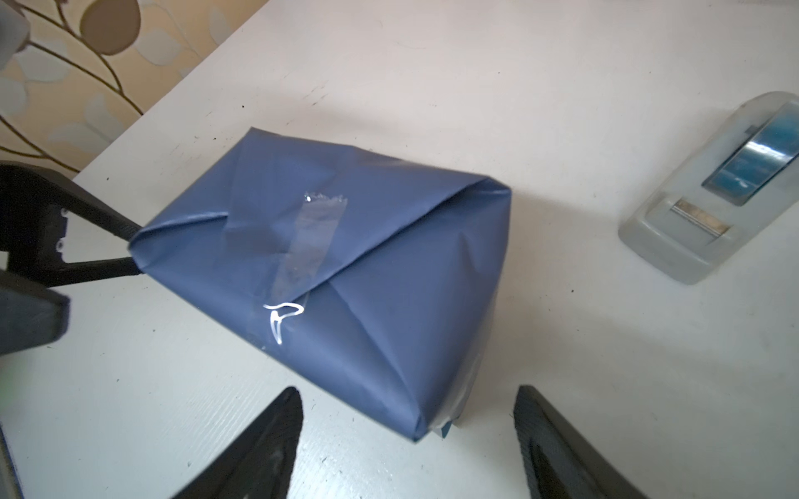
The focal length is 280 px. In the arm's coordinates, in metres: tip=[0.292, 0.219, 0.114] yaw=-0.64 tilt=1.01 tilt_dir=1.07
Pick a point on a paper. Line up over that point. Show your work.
Paper: at (346, 281)
Where the gripper would land: (406, 402)
Gap right in the picture: about -0.013 m
Gap up in the picture: about 0.031 m
Picture right, in the arm's axes = (cos(yaw), sin(yaw)) = (cos(-0.64), sin(-0.64)) = (0.802, -0.597)
Picture up, in the arm's axes = (-sin(yaw), cos(yaw)) = (0.597, 0.802)
Move = gap right * picture right + gap up * picture up = -0.013 * (0.802, -0.597) + 0.031 * (0.597, 0.802) = (0.008, 0.033) m
Target = tip + move = (0.292, 0.219) + (0.008, 0.033) = (0.300, 0.252) m
Distance to move = sqrt(0.008^2 + 0.033^2) = 0.034 m
Lined up before moving (within 0.02 m)? 0.034 >= 0.02, so no
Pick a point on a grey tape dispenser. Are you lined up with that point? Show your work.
Grey tape dispenser: at (713, 194)
Where the gripper would land: (406, 402)
Gap right in the picture: about 0.180 m
Gap up in the picture: about 0.107 m
Picture right, in the arm's axes = (cos(yaw), sin(yaw)) = (cos(-0.64), sin(-0.64)) = (0.802, -0.597)
Picture up, in the arm's axes = (-sin(yaw), cos(yaw)) = (0.597, 0.802)
Move = gap right * picture right + gap up * picture up = 0.180 * (0.802, -0.597) + 0.107 * (0.597, 0.802) = (0.208, -0.022) m
Target = tip + move = (0.292, 0.219) + (0.208, -0.022) = (0.500, 0.197) m
Distance to move = sqrt(0.208^2 + (-0.022)^2) = 0.209 m
Lined up (within 0.02 m)? 0.209 >= 0.02, so no
